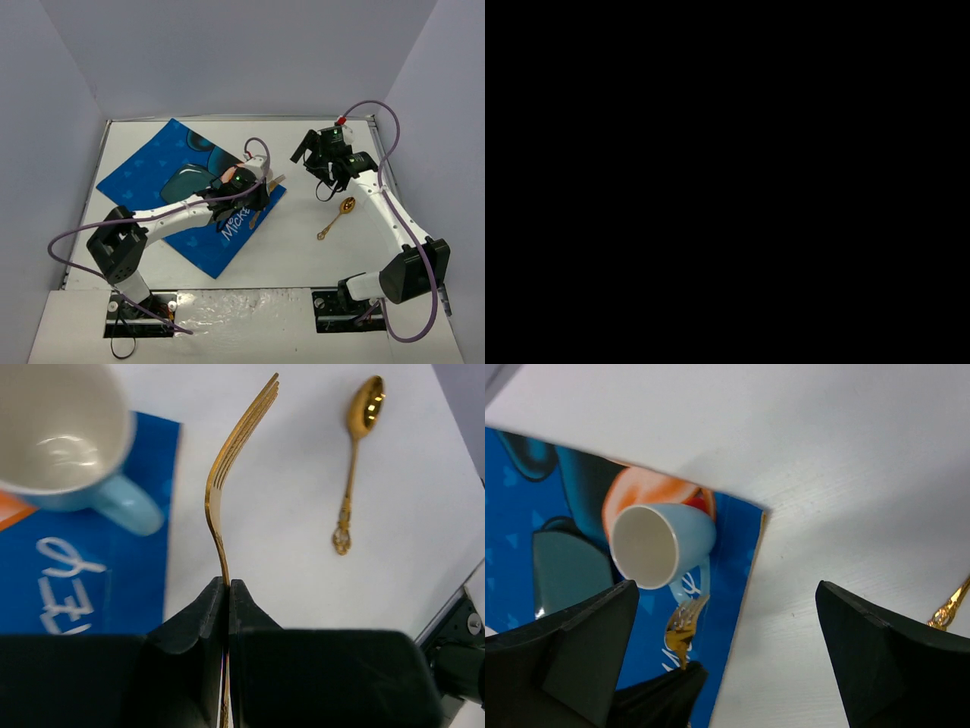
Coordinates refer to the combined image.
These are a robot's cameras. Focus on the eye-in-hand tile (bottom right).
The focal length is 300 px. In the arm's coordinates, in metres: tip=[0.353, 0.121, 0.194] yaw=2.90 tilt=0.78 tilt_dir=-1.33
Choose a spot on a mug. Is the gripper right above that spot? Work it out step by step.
Mug: pixel (663, 547)
Going straight down, the gripper lands at: (803, 532)
Error right in the image ≈ -0.139 m
Error up in the image ≈ -0.015 m
Image right, in the arm's axes = (cos(yaw), sin(yaw)) = (cos(2.90), sin(2.90)) = (-0.971, 0.239)
Image up, in the arm's axes = (-sin(yaw), cos(yaw)) = (-0.239, -0.971)
Move = error right × image right + error up × image up = -0.139 × (-0.971, 0.239) + (-0.015) × (-0.239, -0.971) = (0.139, -0.019) m
New position = tip + move = (0.353, 0.121) + (0.139, -0.019) = (0.492, 0.102) m
Distance to move = √(0.139² + (-0.019)²) = 0.140 m
Lined up (within 0.02 m)? 0.140 ≥ 0.02, so no
